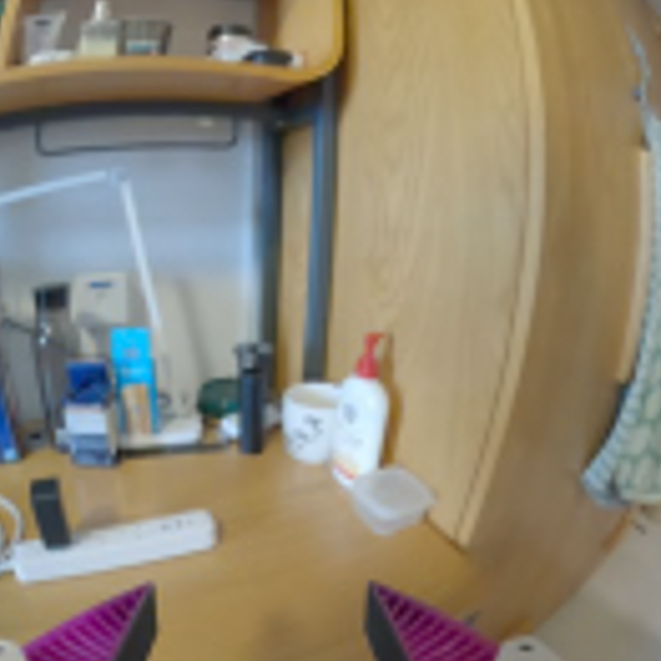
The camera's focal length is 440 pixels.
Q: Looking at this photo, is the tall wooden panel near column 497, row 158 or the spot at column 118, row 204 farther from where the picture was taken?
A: The spot at column 118, row 204
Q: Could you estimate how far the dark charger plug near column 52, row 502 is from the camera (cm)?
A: Approximately 33.3 centimeters
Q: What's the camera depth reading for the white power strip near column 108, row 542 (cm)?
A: Approximately 37.1 centimeters
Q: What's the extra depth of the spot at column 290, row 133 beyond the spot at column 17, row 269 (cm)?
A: Approximately 12.1 centimeters
